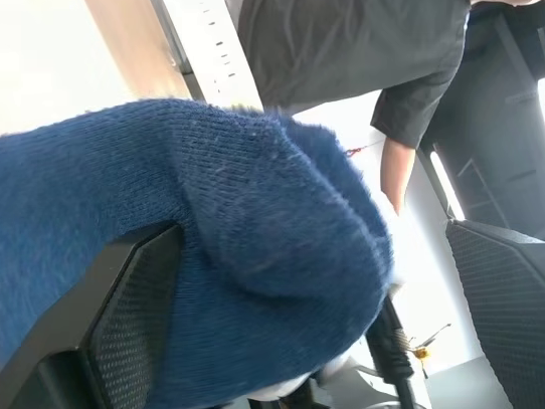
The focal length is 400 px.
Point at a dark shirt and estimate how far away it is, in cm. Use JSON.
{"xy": [358, 31], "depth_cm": 82.7}
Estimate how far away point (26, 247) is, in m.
0.097
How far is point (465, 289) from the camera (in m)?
0.092
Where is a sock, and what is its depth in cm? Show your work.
Pixel: (208, 263)
Edge pixels: (141, 101), (210, 405)
Span in the image = √((210 - 141)² + (405 - 101)²) = 312 px
Real span ≈ 7.8 cm
Distance = focal length · real span / span in the image = 400 · 7.8 / 312 = 10.0 cm
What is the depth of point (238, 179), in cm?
8.9
